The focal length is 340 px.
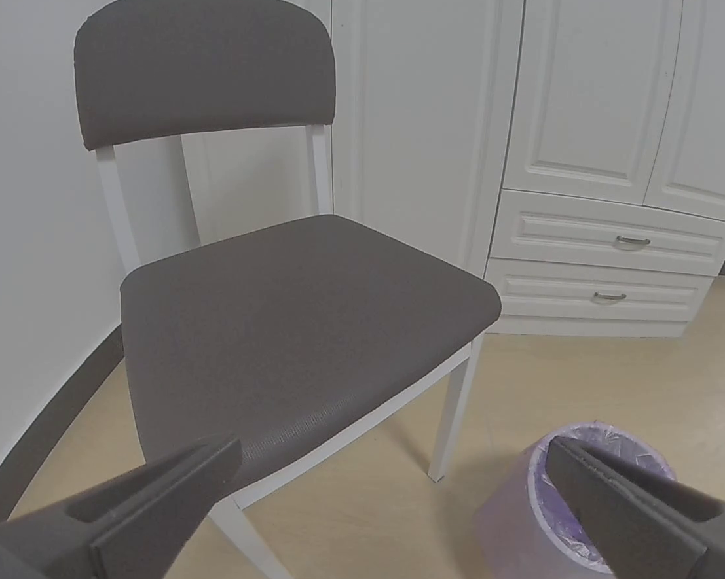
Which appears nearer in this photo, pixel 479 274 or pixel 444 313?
pixel 444 313

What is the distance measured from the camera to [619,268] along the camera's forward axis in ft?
2.600

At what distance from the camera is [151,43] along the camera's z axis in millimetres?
329

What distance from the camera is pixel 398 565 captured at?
47.4cm

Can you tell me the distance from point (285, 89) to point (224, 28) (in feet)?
0.420

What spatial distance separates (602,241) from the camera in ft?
2.480

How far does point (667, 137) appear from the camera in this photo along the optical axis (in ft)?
1.938

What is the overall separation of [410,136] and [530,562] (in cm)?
78.4

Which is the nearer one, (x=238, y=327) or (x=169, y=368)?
(x=169, y=368)

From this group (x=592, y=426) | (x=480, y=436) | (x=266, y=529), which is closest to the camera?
(x=592, y=426)

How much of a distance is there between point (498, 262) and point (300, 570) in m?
0.803

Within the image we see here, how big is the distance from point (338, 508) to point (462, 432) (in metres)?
0.310

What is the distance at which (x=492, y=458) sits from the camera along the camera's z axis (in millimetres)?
640

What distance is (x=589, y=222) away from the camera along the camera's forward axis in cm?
73.6

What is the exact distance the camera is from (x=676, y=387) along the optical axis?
0.728 metres

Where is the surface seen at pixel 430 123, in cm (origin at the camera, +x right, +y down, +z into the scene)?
(14.5, -36.3, 68.3)

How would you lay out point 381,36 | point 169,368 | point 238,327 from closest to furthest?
point 169,368
point 238,327
point 381,36

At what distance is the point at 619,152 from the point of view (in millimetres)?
639

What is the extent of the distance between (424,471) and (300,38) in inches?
31.64

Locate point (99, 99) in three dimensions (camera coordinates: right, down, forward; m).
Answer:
(-0.324, -0.225, 0.318)

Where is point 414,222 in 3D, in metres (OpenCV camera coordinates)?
(0.126, -0.164, 0.817)

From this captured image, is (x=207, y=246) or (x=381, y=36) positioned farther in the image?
(x=381, y=36)

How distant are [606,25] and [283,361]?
0.882 m
